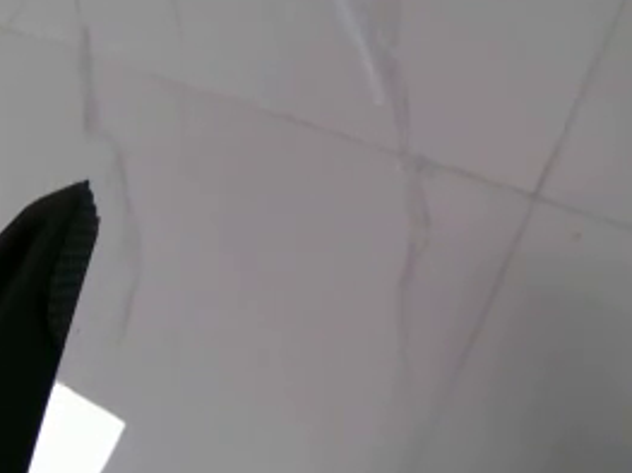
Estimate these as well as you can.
the spot at (601, 109) observed depth: 76.7 cm.
proximity winner the spot at (200, 20) vs the spot at (385, 378): The spot at (385, 378).
est. distance the spot at (601, 99) to the spot at (200, 20): 47.7 cm.
straight-line distance the spot at (78, 423) to the spot at (601, 109): 61.4 cm.
measured depth of the spot at (78, 423): 79.7 cm.
distance the spot at (114, 294) to the spot at (342, 32): 38.6 cm.
the spot at (601, 99) depth from viewpoint: 77.1 cm.
